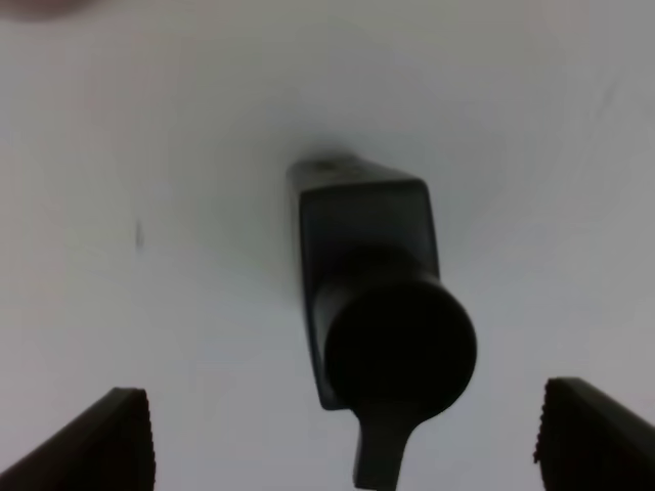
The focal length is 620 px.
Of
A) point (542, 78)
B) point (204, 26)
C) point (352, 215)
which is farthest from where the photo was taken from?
point (542, 78)

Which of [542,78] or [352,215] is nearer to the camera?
[352,215]

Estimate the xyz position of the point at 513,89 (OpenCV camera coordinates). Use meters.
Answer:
(0.074, -0.065, 0.255)

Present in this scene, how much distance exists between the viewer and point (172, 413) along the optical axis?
0.264m

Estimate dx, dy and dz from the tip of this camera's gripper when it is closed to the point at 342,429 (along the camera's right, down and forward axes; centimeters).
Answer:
(0.1, 4.9, 15.1)

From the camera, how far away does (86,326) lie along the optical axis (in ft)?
0.827

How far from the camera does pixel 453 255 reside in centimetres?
26.6

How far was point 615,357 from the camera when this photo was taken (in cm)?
28.5

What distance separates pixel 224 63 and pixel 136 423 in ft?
0.539

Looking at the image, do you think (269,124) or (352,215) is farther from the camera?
(269,124)

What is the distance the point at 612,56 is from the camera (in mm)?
258

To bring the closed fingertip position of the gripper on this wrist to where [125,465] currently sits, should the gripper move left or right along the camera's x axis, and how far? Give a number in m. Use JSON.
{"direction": "left", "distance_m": 0.038}

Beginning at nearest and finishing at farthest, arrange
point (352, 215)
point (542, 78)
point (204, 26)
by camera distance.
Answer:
1. point (352, 215)
2. point (204, 26)
3. point (542, 78)

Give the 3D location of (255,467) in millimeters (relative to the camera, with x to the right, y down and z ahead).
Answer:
(-34, 96, 274)

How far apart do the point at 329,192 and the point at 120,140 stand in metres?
0.121

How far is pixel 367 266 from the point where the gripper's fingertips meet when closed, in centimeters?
3.0

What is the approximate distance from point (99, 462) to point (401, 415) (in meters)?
0.059

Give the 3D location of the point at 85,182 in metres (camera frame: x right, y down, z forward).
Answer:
(-0.095, -0.026, 0.241)

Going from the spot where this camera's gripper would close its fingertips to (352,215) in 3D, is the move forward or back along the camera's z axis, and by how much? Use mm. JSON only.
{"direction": "forward", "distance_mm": 28}

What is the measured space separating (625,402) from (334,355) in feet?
0.726

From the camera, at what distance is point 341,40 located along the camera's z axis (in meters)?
0.243

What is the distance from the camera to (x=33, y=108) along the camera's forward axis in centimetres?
23.4

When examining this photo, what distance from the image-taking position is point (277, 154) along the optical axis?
0.248 metres

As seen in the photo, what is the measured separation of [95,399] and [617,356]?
0.229 m

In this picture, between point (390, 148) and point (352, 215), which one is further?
point (390, 148)

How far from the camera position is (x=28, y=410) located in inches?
10.08

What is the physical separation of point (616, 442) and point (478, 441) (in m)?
0.201
